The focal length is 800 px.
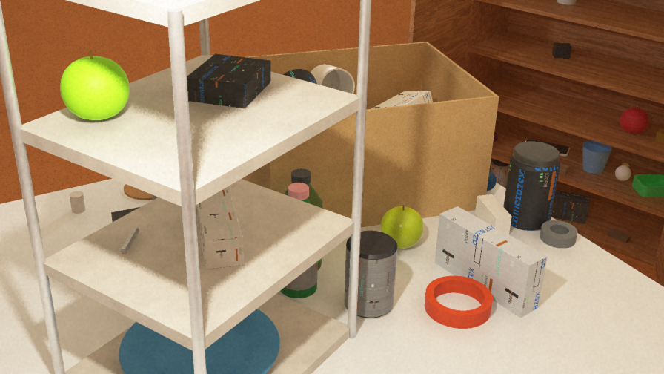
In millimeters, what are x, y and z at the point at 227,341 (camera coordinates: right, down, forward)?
(-142, 210, 1094)

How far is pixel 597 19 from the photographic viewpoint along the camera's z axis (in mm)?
2336

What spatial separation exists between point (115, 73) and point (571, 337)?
0.726 m

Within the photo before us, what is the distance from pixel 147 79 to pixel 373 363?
47.8cm

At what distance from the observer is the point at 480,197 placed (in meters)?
1.430

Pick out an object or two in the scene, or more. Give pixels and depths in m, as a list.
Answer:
- can [373,274]: 1.136 m
- jar [531,185]: 1.357 m
- cylinder [77,202]: 1.411 m
- box [228,80]: 0.924 m

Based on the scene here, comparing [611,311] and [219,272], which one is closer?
[219,272]

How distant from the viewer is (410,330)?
3.791ft

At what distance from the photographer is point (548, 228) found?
4.513ft

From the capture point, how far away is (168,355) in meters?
1.065

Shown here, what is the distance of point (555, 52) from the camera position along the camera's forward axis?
2.537 m

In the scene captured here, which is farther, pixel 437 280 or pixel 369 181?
pixel 369 181

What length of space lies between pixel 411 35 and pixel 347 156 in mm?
1056

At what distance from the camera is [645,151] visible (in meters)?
2.353

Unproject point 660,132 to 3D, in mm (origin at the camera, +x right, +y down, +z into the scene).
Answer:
(981, -163, 2400)

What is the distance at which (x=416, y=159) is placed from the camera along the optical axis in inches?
54.02

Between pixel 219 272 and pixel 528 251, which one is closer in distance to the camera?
pixel 219 272

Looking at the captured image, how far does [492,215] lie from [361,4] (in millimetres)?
585
